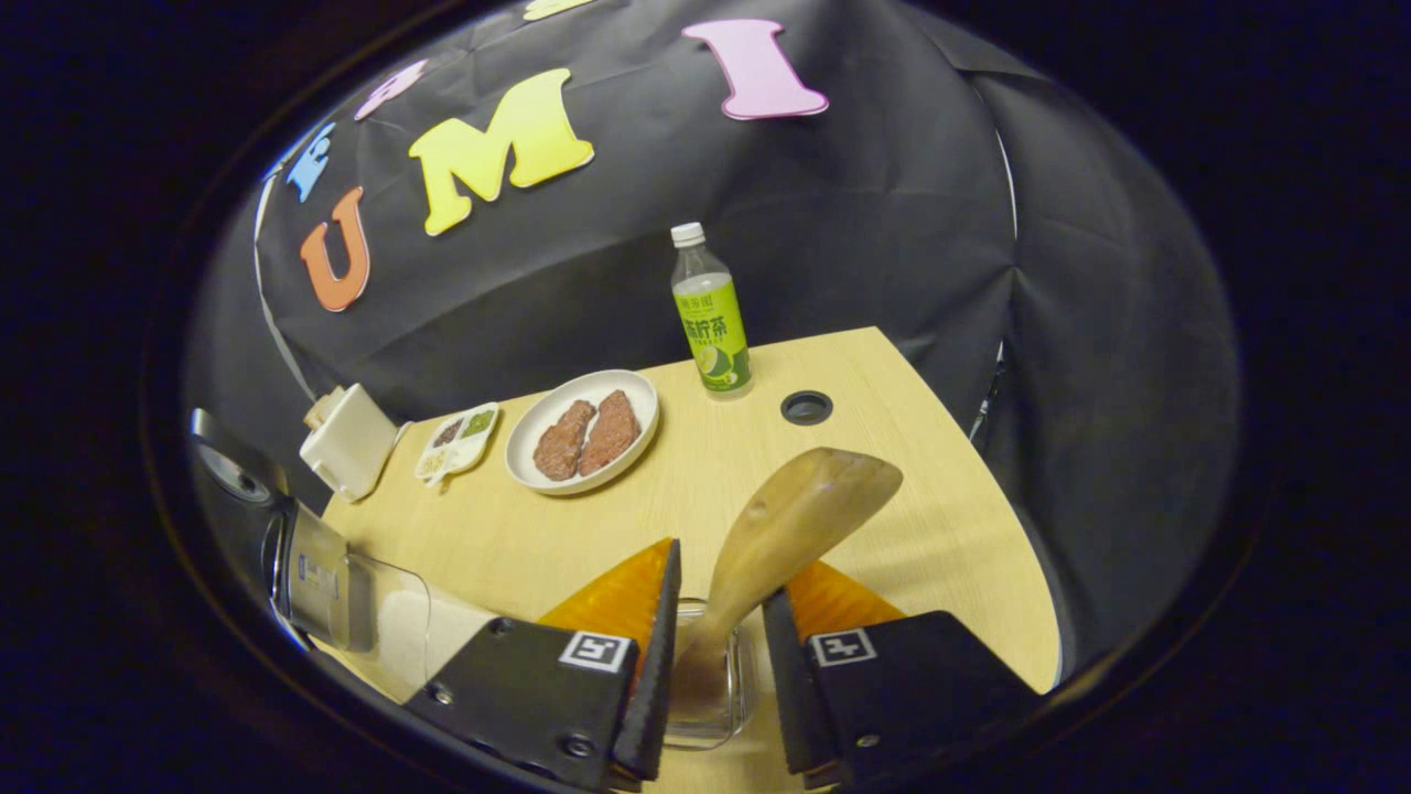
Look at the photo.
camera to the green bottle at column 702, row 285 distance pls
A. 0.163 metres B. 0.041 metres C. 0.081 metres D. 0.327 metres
D
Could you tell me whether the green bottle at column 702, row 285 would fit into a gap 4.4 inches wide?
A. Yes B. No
A
